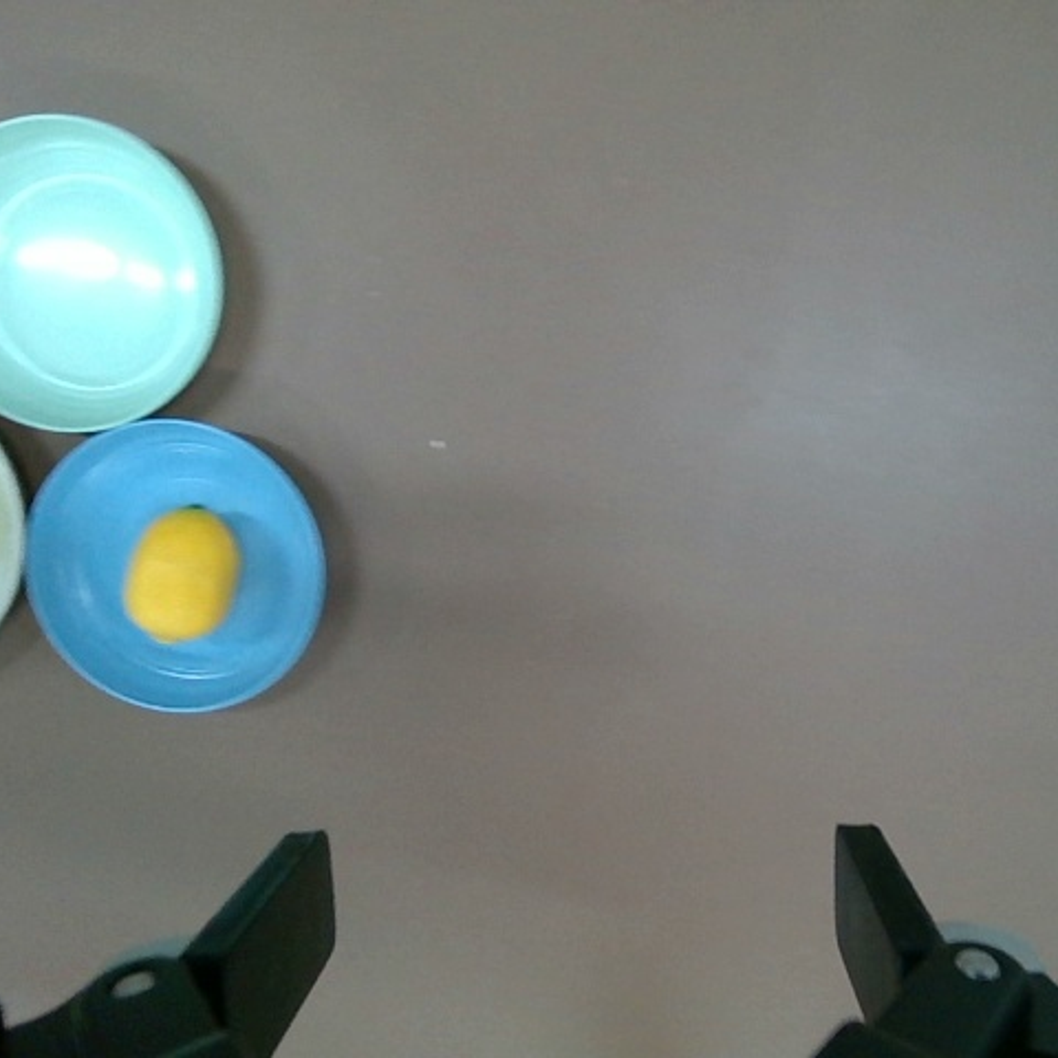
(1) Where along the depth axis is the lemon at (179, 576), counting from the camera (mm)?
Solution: 531 millimeters
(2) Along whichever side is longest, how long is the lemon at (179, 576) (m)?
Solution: 0.089 meters
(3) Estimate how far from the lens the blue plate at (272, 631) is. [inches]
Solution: 22.9 inches
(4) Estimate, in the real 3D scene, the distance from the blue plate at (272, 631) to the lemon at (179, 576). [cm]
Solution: 7.5 centimeters
